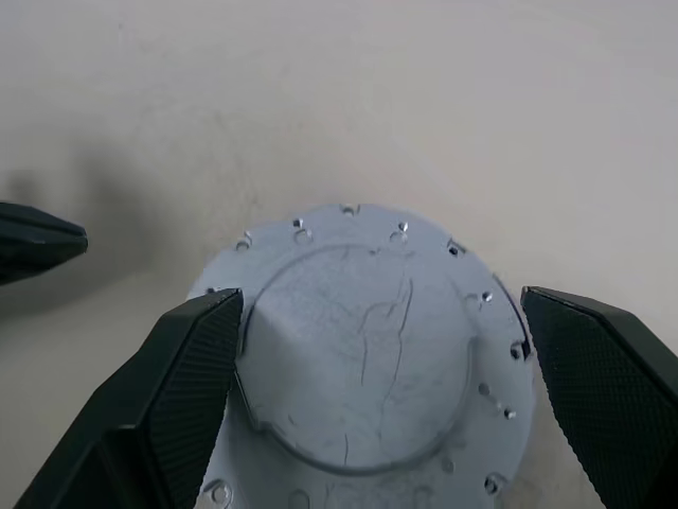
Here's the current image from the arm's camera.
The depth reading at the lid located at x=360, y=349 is 0.09 m.
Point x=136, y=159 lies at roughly 0.20 m from the camera.
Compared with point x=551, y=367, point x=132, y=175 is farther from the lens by 0.11 m.
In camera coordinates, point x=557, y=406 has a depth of 0.08 m.
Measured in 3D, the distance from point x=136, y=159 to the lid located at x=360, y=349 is 0.16 m.
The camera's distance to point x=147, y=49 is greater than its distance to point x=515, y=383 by 0.17 m.
